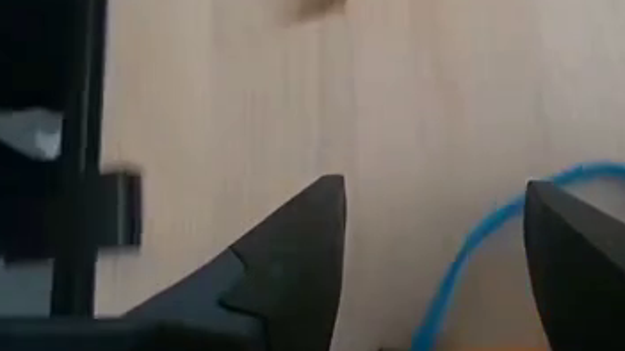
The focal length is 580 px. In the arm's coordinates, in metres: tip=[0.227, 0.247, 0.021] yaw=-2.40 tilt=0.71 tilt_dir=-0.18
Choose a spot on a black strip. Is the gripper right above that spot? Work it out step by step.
Black strip: pixel (72, 293)
Going straight down, the gripper lands at: (485, 202)
Offset right in the image ≈ -0.130 m
Offset up in the image ≈ -0.027 m
Image right, in the arm's axes = (cos(yaw), sin(yaw)) = (cos(-2.40), sin(-2.40)) = (-0.737, -0.675)
Image up, in the arm's axes = (-sin(yaw), cos(yaw)) = (0.675, -0.737)
Move = offset right · image right + offset up · image up = -0.130 · (-0.737, -0.675) + (-0.027) · (0.675, -0.737) = (0.078, 0.108) m
Goal = tip + move = (0.227, 0.247) + (0.078, 0.108) = (0.305, 0.355) m
Length of the move = √(0.078² + 0.108²) = 0.133 m
Lined up (within 0.02 m)? 0.133 ≥ 0.02, so no
